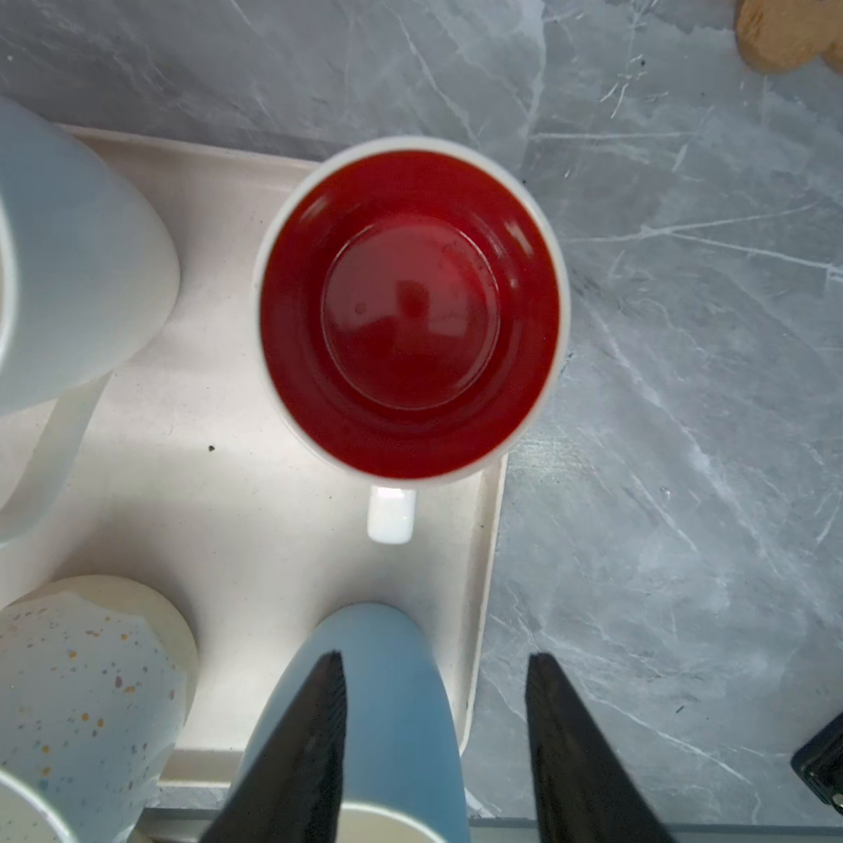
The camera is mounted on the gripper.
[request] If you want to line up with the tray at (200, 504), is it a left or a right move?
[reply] left
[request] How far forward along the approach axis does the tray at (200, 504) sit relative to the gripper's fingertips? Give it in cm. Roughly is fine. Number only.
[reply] 11
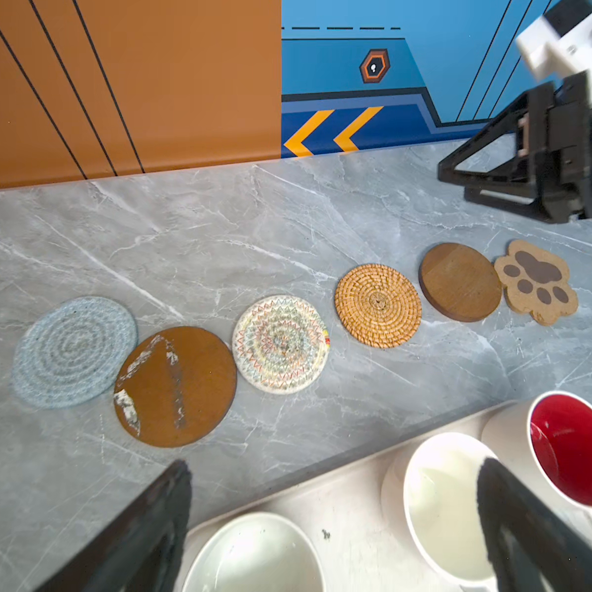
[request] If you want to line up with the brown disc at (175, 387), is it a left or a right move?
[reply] left
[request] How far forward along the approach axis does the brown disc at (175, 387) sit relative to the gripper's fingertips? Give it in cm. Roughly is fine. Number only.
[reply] 19
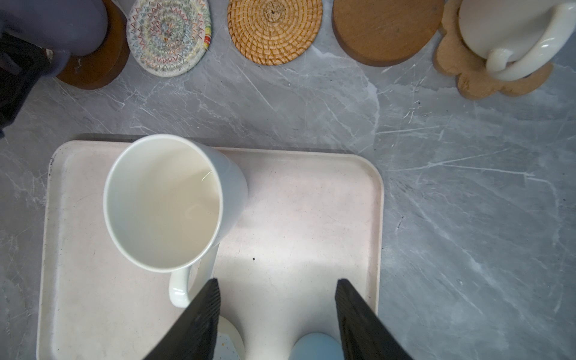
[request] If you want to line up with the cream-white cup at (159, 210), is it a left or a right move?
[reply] left
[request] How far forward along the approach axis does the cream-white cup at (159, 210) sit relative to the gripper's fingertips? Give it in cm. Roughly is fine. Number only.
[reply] 8
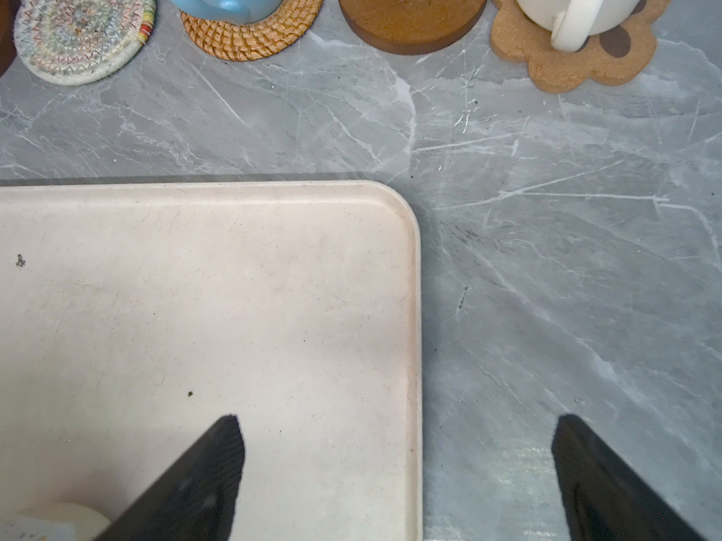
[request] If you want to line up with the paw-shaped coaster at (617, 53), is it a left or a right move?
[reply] right
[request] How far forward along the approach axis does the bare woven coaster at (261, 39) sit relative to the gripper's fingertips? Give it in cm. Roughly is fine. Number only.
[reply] 22
